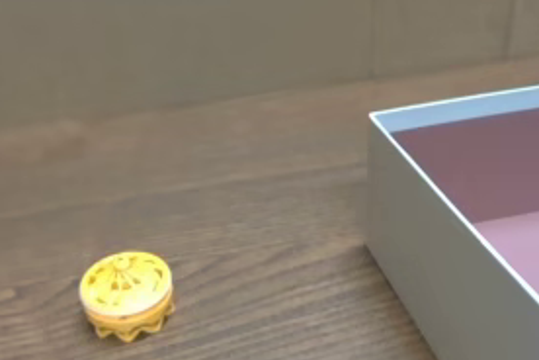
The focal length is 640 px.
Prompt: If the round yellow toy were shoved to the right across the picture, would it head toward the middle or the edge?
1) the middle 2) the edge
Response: 1)

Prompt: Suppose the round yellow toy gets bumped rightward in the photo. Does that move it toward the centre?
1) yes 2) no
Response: 1)

